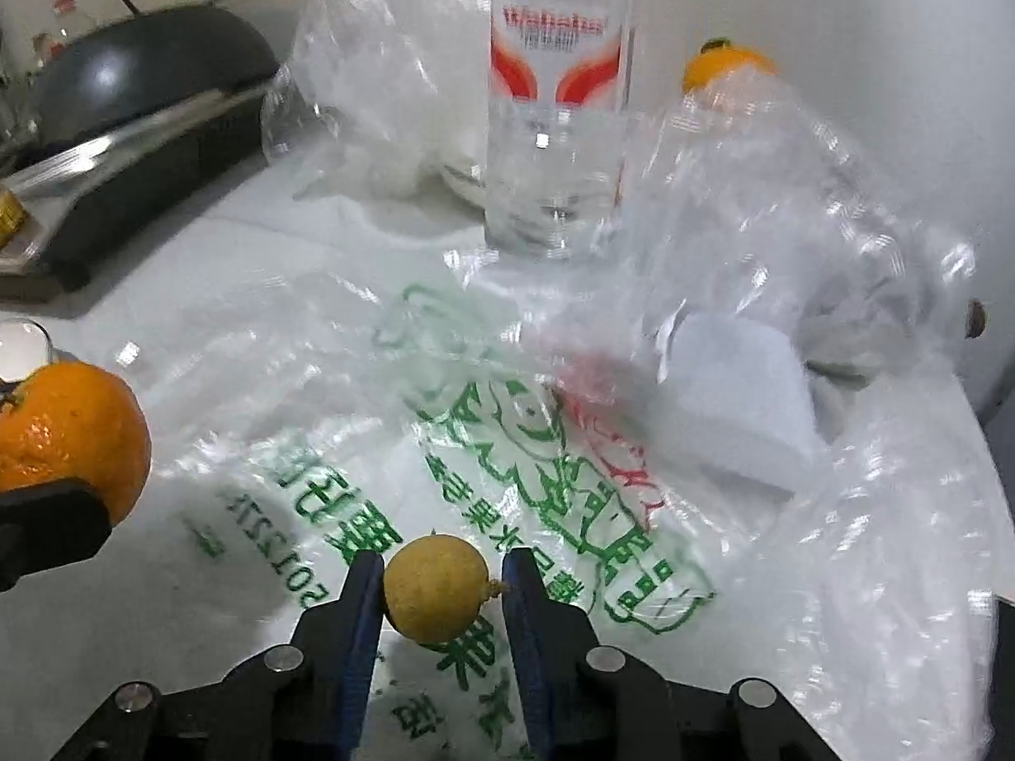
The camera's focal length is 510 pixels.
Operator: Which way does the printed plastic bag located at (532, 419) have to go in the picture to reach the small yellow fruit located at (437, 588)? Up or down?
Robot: down
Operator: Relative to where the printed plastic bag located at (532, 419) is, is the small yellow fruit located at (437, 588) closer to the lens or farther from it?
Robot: closer
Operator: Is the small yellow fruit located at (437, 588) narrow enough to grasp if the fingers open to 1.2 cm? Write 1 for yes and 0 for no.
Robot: 0
